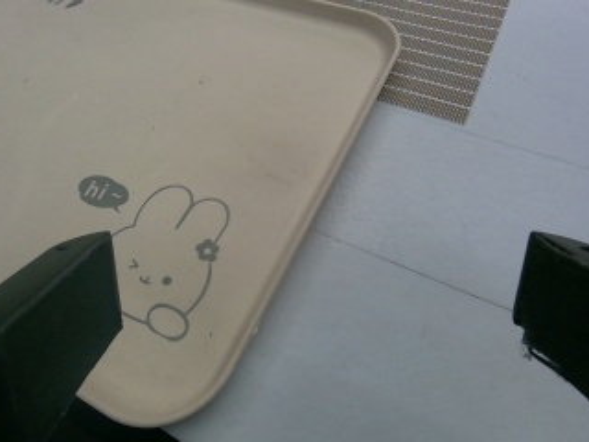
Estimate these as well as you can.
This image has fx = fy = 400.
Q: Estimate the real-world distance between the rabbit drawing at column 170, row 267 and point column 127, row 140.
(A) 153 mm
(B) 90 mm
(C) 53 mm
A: (B)
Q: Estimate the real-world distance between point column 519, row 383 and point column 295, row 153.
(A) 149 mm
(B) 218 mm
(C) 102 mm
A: (A)
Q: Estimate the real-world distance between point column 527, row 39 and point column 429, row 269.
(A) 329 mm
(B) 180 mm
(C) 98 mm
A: (B)
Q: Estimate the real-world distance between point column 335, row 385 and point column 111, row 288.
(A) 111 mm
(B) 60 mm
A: (A)
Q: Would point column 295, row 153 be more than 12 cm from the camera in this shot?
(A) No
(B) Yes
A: (B)
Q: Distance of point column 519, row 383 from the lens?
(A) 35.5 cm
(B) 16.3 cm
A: (B)
